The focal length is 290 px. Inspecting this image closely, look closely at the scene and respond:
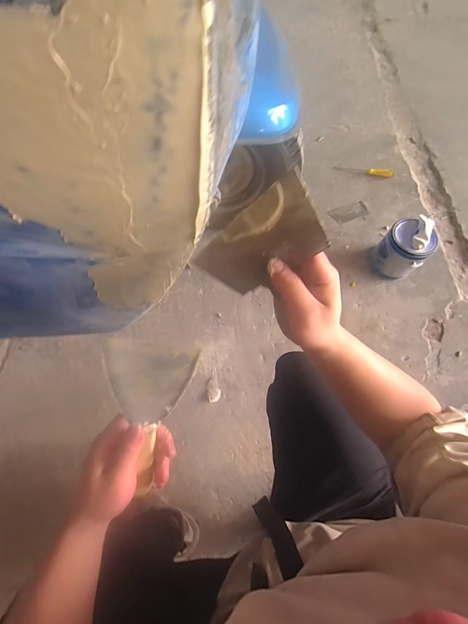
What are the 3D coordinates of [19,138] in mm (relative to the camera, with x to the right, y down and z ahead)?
(-133, -108, 178)

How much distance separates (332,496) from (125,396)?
42.0cm

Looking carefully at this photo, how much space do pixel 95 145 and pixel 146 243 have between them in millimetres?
119

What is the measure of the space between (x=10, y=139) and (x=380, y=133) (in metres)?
1.626

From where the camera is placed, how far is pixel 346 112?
139.0 centimetres

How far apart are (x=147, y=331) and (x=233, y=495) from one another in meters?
0.582

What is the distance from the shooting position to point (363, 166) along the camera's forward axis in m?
1.277

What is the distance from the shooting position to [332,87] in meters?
1.471

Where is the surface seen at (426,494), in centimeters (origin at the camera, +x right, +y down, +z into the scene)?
(20.5, 19.5, 30.5)

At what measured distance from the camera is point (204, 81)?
173mm

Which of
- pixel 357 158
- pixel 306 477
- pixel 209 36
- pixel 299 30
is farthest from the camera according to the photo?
pixel 299 30

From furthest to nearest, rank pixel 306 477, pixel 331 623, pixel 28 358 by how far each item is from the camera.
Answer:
pixel 28 358, pixel 306 477, pixel 331 623

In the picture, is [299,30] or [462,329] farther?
[299,30]

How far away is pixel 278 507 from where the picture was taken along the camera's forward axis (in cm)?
54.4

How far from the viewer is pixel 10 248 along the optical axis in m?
0.282

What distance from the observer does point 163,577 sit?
0.552 m

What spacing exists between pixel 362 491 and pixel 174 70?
587 millimetres

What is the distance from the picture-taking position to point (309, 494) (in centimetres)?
52.3

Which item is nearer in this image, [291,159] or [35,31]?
[35,31]

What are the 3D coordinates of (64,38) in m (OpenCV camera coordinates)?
(-0.082, -0.133, 0.139)

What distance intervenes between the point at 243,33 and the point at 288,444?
0.628 metres

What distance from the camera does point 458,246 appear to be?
44.33 inches

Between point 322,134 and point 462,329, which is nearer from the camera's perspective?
point 462,329
